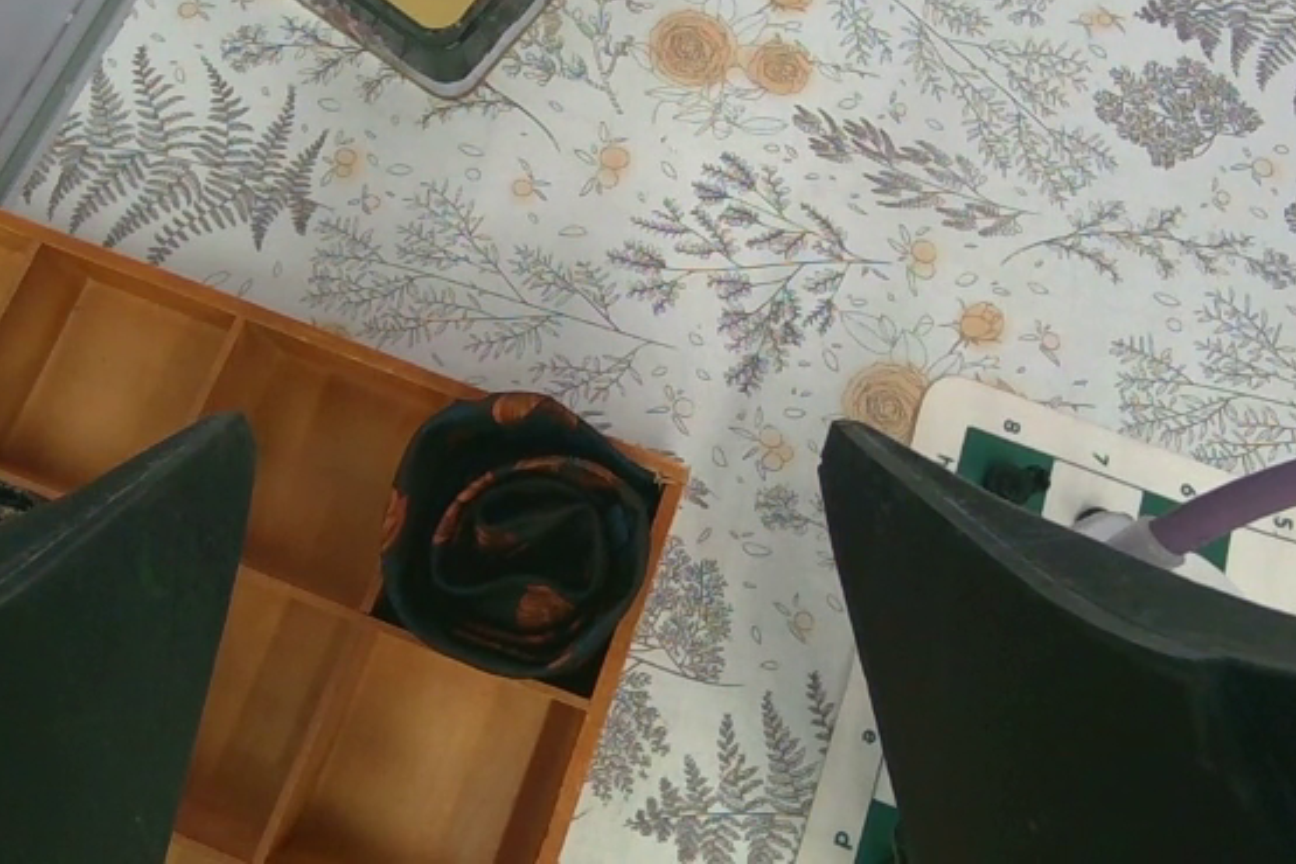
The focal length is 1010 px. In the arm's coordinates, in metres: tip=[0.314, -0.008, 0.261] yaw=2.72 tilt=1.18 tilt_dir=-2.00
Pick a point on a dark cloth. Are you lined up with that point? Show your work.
Dark cloth: at (519, 512)
Going straight down, the gripper lands at: (537, 547)
Offset right in the picture ≈ -0.006 m
Offset up in the picture ≈ 0.011 m
Picture right, in the arm's axes = (cos(yaw), sin(yaw)) = (cos(2.72), sin(2.72)) = (-0.912, 0.409)
Picture up, in the arm's axes = (-sin(yaw), cos(yaw)) = (-0.409, -0.912)
Move = offset right × picture right + offset up × picture up = -0.006 × (-0.912, 0.409) + 0.011 × (-0.409, -0.912) = (0.001, -0.012) m
Target = tip + move = (0.314, -0.008) + (0.001, -0.012) = (0.315, -0.020) m
Length of the move = √(0.001² + (-0.012)²) = 0.012 m
Lined up (within 0.02 m)? 0.012 < 0.02, so yes
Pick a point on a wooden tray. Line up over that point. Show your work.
Wooden tray: at (52, 321)
Going straight down, the gripper lands at: (537, 547)
Offset right in the picture ≈ -0.195 m
Offset up in the picture ≈ 0.090 m
Picture right, in the arm's axes = (cos(yaw), sin(yaw)) = (cos(2.72), sin(2.72)) = (-0.912, 0.409)
Picture up, in the arm's axes = (-sin(yaw), cos(yaw)) = (-0.409, -0.912)
Move = offset right × picture right + offset up × picture up = -0.195 × (-0.912, 0.409) + 0.090 × (-0.409, -0.912) = (0.141, -0.162) m
Target = tip + move = (0.314, -0.008) + (0.141, -0.162) = (0.455, -0.170) m
Length of the move = √(0.141² + (-0.162)²) = 0.215 m
Lined up before the move (within 0.02 m)? 0.215 ≥ 0.02, so no
